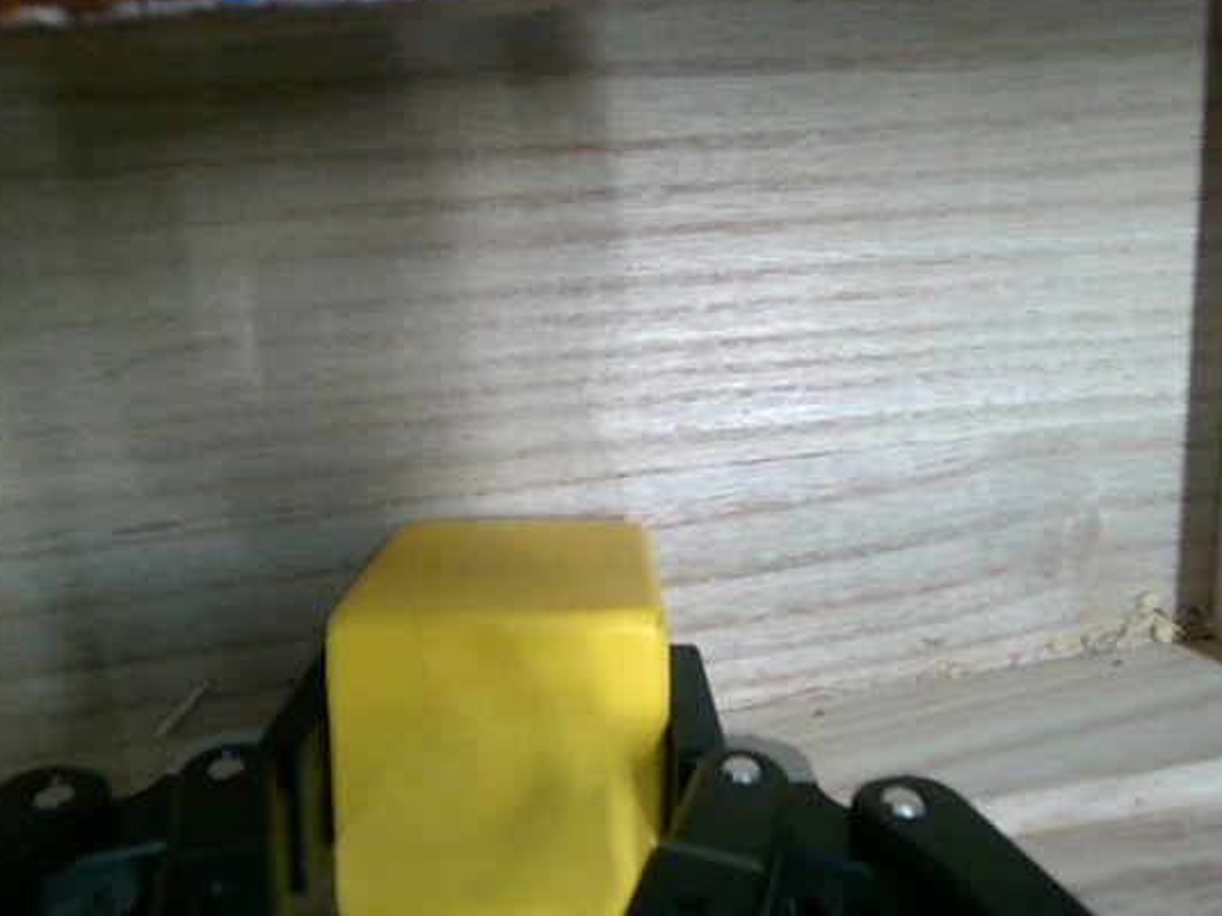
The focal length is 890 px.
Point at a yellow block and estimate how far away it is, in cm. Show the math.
Location: (501, 647)
Opposite edges: (330, 718), (668, 718)
Size in the image = 668 - 330 = 338 px
Physical size ≈ 5.0 cm
Distance from the camera = focal length · physical size / size in the image = 890 · 5.0 / 338 = 13.2 cm
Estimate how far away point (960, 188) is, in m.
0.18
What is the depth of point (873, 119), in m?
0.17
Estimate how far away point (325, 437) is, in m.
0.17
